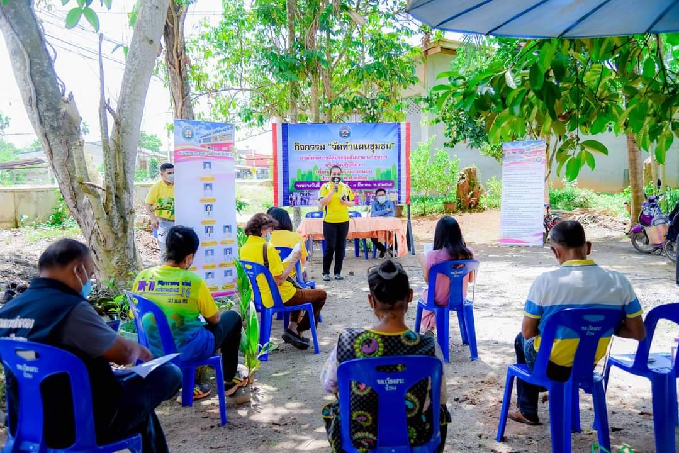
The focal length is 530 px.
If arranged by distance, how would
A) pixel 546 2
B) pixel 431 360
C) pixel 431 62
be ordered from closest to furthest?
1. pixel 431 360
2. pixel 546 2
3. pixel 431 62

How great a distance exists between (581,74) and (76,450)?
122 inches

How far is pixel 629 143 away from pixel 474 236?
13.8 ft

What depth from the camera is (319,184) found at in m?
10.0

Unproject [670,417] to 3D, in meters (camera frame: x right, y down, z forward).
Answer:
(1.63, 0.94, 2.62)

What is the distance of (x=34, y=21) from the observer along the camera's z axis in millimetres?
4852

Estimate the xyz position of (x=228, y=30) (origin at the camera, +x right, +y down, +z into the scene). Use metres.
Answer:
(-2.61, -4.60, 12.48)

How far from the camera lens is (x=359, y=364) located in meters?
2.02

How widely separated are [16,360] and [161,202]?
15.4ft

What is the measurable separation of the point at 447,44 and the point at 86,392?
1804 cm

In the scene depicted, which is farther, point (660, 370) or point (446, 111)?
point (446, 111)

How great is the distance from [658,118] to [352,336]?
2.08m

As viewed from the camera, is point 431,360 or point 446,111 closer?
point 431,360

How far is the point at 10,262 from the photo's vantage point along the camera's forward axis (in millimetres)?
7262

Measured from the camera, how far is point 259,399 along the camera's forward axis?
3.72 meters

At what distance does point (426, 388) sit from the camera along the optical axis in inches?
83.1

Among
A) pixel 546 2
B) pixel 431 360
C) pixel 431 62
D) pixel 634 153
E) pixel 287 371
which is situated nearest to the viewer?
pixel 431 360

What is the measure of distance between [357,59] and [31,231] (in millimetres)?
8030

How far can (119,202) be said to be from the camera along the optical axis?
5.36 meters

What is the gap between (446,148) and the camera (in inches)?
756

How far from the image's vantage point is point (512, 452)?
287 centimetres

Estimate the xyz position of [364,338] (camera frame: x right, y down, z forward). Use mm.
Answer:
(99, 453, 2148)
